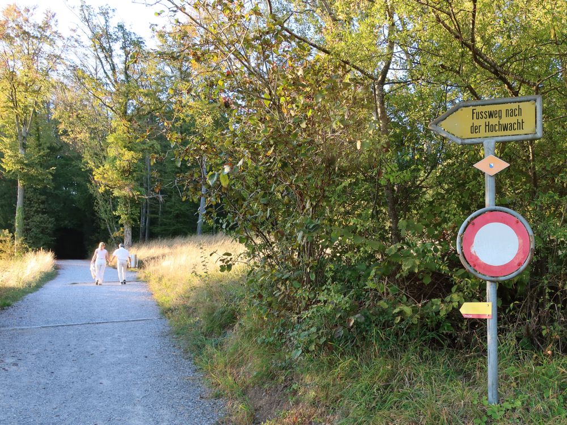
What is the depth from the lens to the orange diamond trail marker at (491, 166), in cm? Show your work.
Edges: (473, 165), (509, 164)
Physical size across the view ≈ 24.4 cm
Apparent size = √((509 − 473)² + (165 − 164)²) = 36 px
Focal length ≈ 440 px
Depth = focal length × physical size ÷ apparent size = 440 × 24.4 ÷ 36 = 298.2 cm
